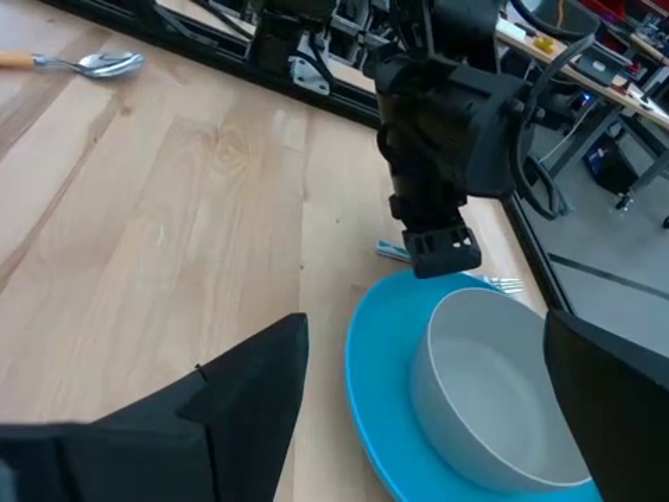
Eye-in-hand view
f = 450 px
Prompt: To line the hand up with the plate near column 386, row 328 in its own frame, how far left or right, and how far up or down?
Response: Left: 6 mm / down: 131 mm.

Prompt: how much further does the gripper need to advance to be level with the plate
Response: 229 mm.

